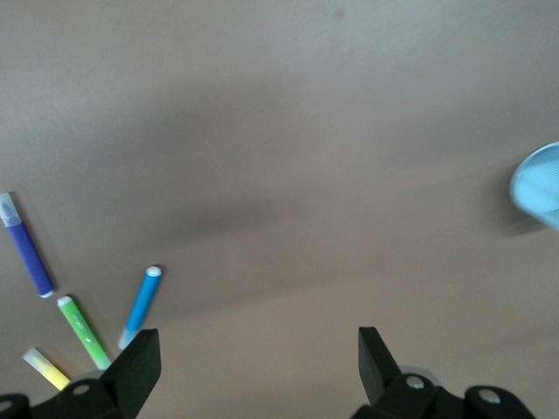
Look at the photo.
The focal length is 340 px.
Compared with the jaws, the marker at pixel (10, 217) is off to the left.
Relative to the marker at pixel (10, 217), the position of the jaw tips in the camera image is lower.
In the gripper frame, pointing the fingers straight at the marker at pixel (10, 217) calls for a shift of 11.3 in to the left and 1.1 in up.
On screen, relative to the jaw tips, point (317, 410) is lower.
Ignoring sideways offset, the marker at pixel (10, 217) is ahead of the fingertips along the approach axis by 8.4 in.
